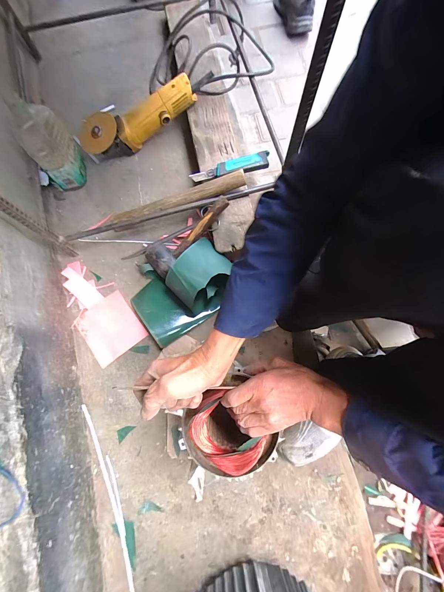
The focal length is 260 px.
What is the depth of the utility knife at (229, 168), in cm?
57.1
